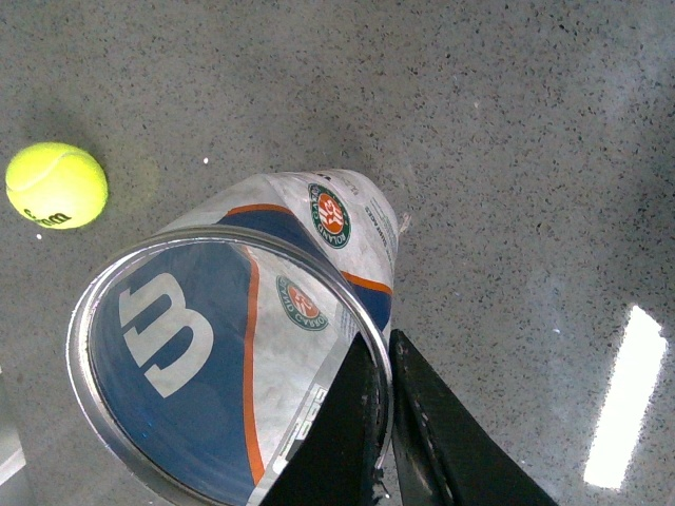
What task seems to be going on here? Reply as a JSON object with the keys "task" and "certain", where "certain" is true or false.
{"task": "handling a tennis ball container, perhaps to put a ball in it or after taking one out", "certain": false}
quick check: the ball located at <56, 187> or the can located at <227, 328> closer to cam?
the can
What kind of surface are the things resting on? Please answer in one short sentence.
They are on a grey, speckled hard floor that looks like polished concrete.
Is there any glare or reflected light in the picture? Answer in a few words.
Yes, a bright white streak at lower right.
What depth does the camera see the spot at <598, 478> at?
321 millimetres
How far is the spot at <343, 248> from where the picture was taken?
135 millimetres
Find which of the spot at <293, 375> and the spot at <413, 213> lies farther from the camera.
the spot at <413, 213>
